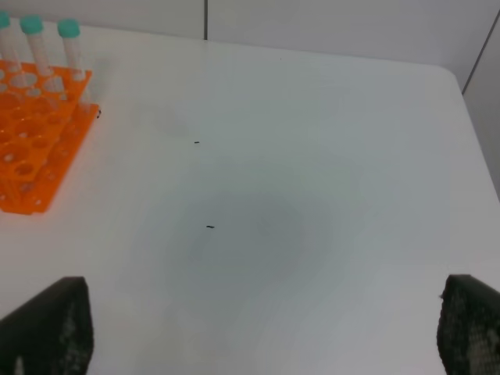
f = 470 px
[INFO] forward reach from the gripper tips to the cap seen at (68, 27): 41 centimeters
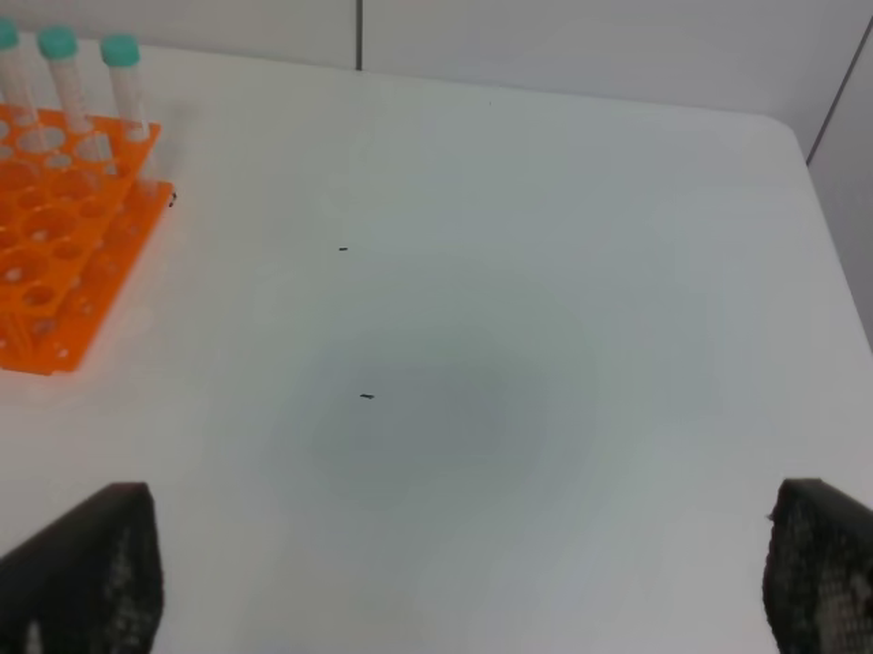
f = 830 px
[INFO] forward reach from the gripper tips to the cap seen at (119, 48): 41 centimeters
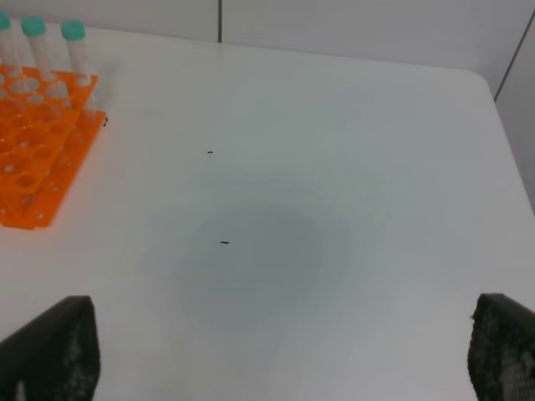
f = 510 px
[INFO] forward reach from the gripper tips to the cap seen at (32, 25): 40 centimeters
